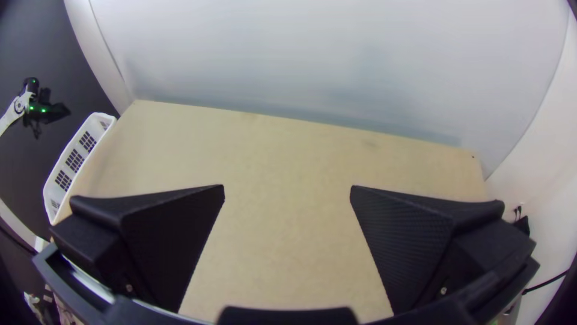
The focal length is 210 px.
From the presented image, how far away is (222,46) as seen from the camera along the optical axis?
54.7 centimetres

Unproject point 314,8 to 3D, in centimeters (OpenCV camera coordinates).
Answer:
(5.7, -29.0, 39.3)

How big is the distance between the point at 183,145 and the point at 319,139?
1.125 feet

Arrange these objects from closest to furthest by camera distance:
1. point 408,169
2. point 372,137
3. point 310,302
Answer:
point 310,302
point 408,169
point 372,137

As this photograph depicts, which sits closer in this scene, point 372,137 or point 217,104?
point 372,137

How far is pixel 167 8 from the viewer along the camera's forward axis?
477 mm

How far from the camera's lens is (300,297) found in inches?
9.88

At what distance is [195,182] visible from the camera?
0.412 metres

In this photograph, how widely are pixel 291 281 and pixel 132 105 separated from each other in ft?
2.821

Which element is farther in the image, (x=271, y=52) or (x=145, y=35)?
(x=145, y=35)

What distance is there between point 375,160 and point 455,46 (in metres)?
0.337

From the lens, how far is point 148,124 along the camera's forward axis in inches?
22.42

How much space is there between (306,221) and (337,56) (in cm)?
37.8

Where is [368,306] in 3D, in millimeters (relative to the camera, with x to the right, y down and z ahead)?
(123, 263, 223)

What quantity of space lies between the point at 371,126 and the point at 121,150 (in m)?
0.801

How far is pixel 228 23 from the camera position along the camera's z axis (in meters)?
0.485

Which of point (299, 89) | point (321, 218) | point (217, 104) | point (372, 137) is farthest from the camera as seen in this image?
point (217, 104)

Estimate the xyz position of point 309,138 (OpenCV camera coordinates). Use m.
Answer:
(0.047, 0.001, 0.461)

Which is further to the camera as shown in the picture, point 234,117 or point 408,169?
point 234,117

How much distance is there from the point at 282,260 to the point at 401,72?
1.580ft

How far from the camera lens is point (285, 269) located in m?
0.284

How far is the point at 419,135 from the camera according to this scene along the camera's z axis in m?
0.544

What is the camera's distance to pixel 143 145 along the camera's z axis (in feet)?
1.661
